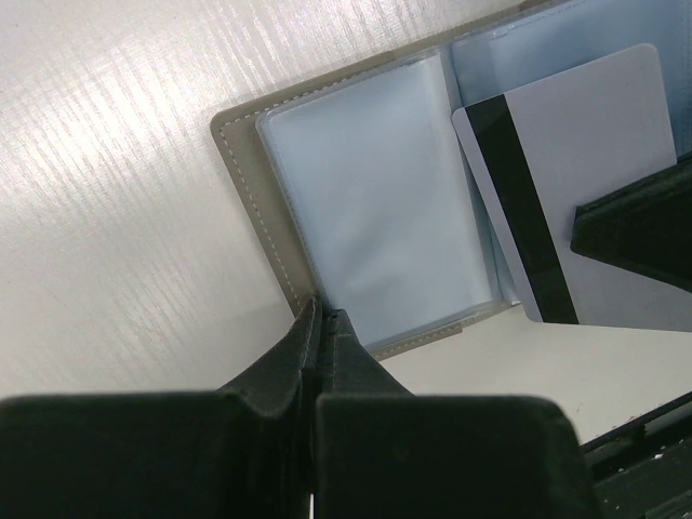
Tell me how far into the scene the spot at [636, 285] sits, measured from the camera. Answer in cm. Roughly 13 cm.
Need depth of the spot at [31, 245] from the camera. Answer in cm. Roughly 13 cm.
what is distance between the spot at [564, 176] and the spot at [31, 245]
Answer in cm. Roughly 16 cm.
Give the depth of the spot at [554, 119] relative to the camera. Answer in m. Roughly 0.12 m.
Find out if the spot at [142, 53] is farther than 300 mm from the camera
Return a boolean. False
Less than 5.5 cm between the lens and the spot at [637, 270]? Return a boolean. False
